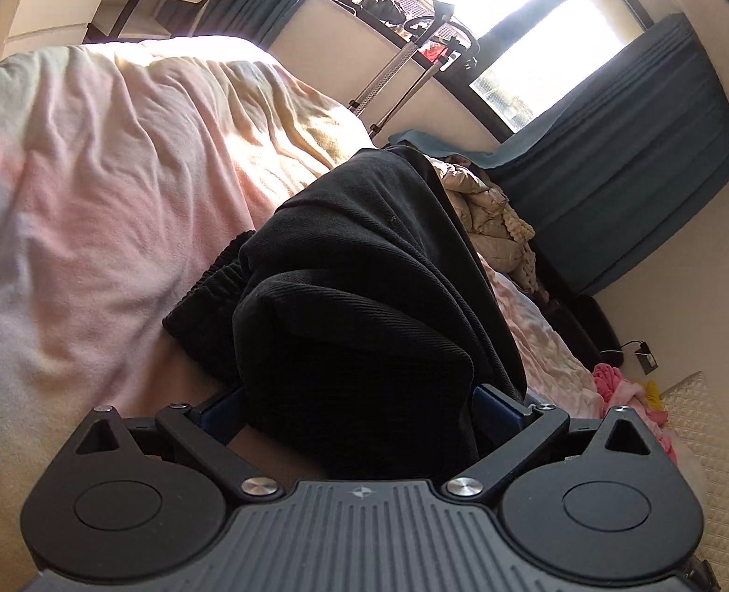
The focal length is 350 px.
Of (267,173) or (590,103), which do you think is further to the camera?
(590,103)

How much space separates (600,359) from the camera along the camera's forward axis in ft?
4.141

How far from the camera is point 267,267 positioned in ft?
0.471

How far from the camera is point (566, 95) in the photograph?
4.136 feet

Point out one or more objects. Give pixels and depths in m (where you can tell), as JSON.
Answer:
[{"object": "black garment", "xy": [366, 289]}, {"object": "pastel bedsheet", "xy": [110, 215], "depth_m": 0.152}]

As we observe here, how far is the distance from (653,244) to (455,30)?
1.710 meters

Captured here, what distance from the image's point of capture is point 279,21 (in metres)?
1.222

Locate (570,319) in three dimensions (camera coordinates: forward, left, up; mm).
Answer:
(1238, -837, -93)

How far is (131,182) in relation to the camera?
0.568 ft

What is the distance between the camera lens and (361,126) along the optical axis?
53.2 cm

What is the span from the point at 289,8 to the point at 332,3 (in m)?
0.204

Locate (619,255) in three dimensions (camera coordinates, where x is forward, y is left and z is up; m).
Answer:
(1.720, -1.567, 0.259)

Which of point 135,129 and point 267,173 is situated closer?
point 135,129

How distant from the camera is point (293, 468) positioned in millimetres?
170

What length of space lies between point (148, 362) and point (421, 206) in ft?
0.646

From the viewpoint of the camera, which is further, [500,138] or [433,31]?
[500,138]

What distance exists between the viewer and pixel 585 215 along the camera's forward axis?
1617 mm

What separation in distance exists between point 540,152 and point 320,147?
4.808 ft
